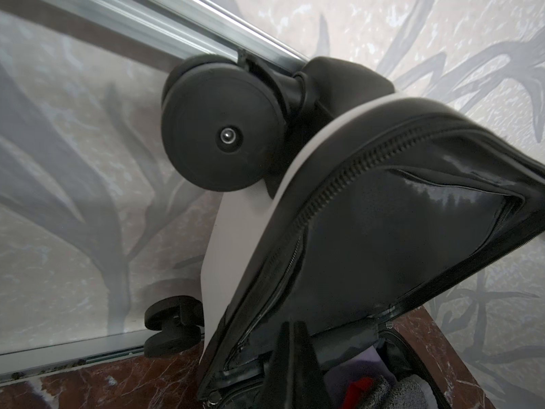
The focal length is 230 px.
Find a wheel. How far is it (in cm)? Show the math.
Pixel: (222, 112)
Edge pixels: (190, 181), (249, 73)
Apparent size = √((249 - 190)² + (181 - 73)²) = 123 px
Real size ≈ 5.0 cm
Distance from the camera = focal length · real size / apparent size = 230 · 5.0 / 123 = 9.3 cm
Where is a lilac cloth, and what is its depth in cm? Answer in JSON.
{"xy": [365, 364], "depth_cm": 38.8}
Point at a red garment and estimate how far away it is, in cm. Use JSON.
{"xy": [356, 389], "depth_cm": 34.8}
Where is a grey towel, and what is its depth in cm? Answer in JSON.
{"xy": [410, 395], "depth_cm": 33.1}
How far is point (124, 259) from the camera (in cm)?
26.3
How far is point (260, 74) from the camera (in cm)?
9.9
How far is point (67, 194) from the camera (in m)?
0.195
